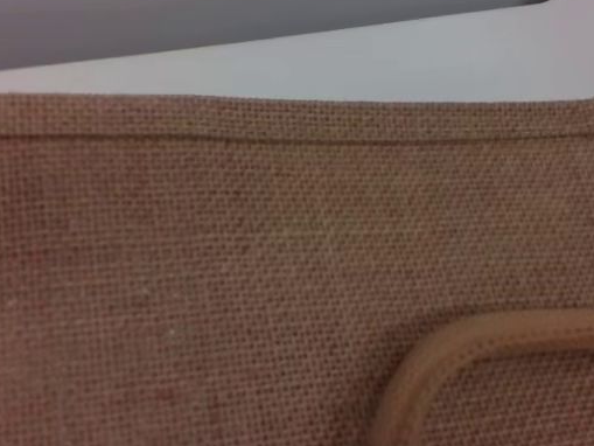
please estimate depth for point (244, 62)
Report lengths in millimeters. I'd estimate 282 millimetres.
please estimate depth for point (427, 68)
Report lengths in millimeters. About 302 millimetres from the camera.
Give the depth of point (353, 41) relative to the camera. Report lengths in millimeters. The camera is 300 millimetres from point (353, 41).
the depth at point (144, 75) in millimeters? 263 millimetres, roughly.
